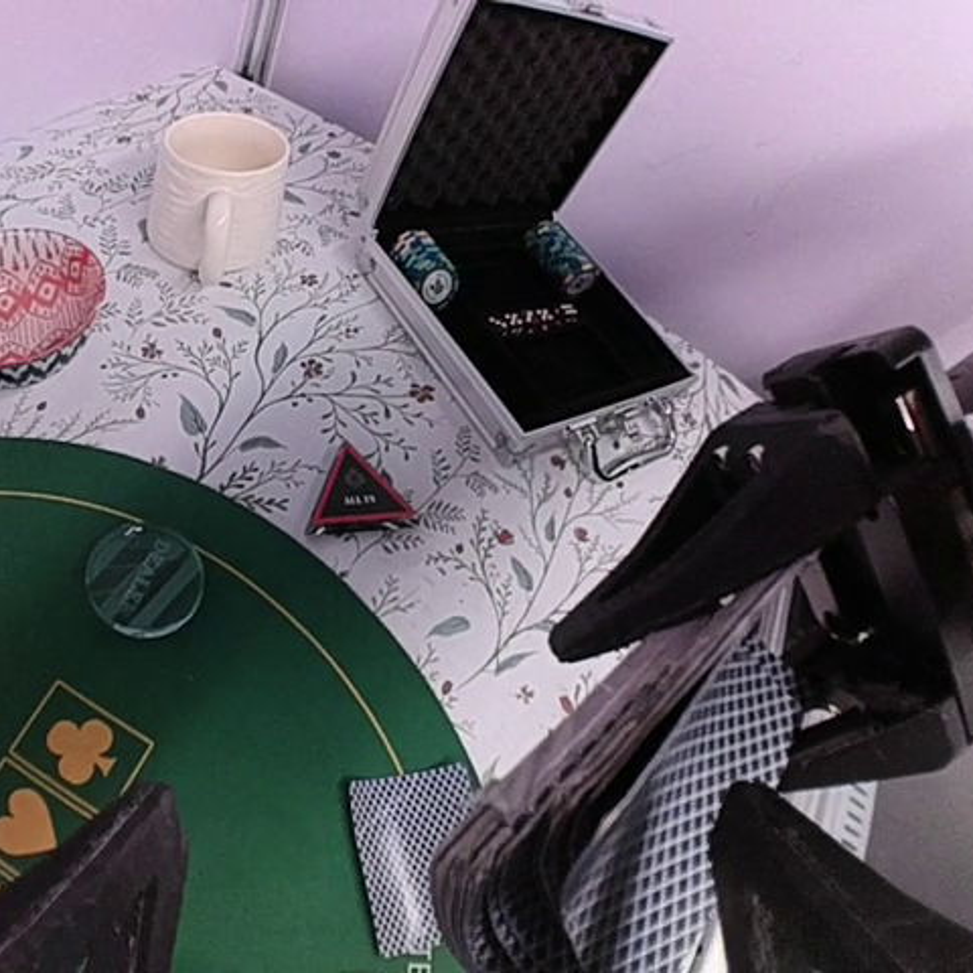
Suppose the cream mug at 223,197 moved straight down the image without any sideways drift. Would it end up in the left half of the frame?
yes
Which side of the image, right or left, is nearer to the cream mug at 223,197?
left
